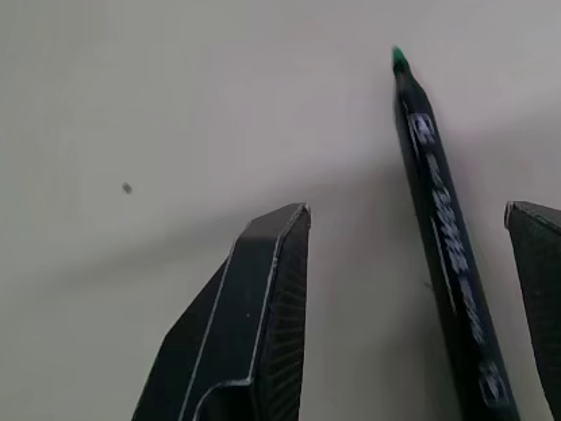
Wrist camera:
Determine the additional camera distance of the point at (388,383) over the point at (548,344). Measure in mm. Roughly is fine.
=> about 30 mm
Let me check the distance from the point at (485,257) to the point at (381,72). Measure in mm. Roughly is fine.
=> about 63 mm
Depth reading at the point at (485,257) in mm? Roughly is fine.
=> about 131 mm
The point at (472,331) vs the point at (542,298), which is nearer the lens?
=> the point at (542,298)
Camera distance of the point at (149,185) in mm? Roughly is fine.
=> about 140 mm
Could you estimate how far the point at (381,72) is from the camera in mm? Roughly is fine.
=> about 157 mm
